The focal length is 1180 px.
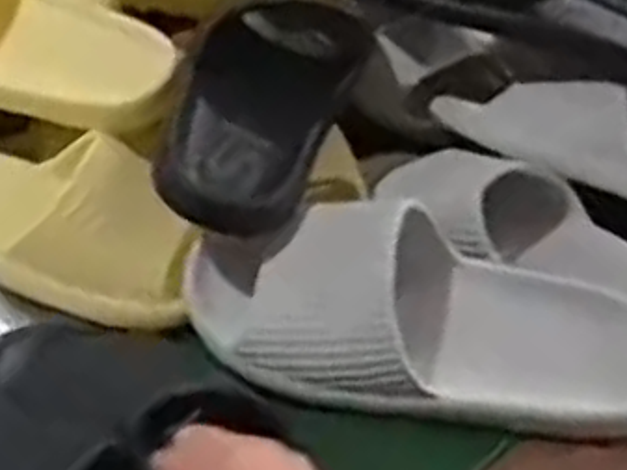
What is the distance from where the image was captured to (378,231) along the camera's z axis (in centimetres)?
63.8

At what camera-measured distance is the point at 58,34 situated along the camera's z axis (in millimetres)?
761

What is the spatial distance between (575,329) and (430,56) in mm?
311

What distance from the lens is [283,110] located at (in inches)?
34.21

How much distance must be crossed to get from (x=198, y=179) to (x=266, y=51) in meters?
0.209

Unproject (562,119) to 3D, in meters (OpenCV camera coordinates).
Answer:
(0.167, -0.078, 0.804)

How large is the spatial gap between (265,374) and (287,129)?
0.260 m

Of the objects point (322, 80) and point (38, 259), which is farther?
point (322, 80)

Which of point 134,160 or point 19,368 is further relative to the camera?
point 134,160

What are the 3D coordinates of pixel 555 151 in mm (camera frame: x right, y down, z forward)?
(162, -57, 803)

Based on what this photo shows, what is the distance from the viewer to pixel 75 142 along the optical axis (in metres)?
0.754

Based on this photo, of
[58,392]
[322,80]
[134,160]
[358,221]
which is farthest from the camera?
[322,80]

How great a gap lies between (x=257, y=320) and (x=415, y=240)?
0.332 feet

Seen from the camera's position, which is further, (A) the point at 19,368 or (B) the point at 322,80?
(B) the point at 322,80

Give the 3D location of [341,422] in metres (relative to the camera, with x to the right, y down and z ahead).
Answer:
(0.015, 0.105, 0.669)

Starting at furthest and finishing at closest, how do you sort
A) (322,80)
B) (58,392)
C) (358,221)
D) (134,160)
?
(322,80), (134,160), (358,221), (58,392)

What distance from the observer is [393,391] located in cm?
65.2

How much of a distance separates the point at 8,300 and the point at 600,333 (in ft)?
1.111

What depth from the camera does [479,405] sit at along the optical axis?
648 mm

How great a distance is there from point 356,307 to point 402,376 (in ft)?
0.144

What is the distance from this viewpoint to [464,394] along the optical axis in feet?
2.125

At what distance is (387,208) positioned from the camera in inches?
25.07

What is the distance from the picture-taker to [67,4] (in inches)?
30.90
